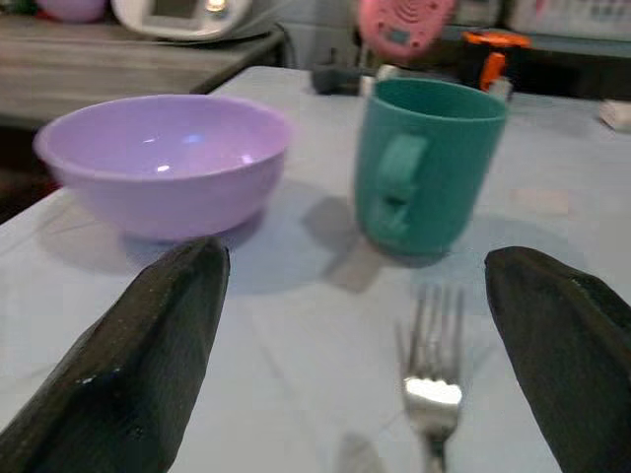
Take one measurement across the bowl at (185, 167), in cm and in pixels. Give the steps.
True size ~ 11.6 cm
Edges: (49, 167), (282, 167)
Size in the image = 282 - 49 = 233 px
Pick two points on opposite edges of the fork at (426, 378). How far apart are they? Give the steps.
True size ~ 2.3 cm
Edges: (404, 378), (457, 379)
Size in the image = sqrt((457 - 404)**2 + (379 - 378)**2) = 53 px
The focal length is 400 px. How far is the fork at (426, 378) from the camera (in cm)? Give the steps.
Depth = focal length * true size / size in the image = 400 * 2.3 / 53 = 17.4 cm
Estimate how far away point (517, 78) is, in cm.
53.4
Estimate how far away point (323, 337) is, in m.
0.195
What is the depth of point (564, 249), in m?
0.270
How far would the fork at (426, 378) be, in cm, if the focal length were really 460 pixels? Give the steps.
Depth = focal length * true size / size in the image = 460 * 2.3 / 53 = 20.0 cm
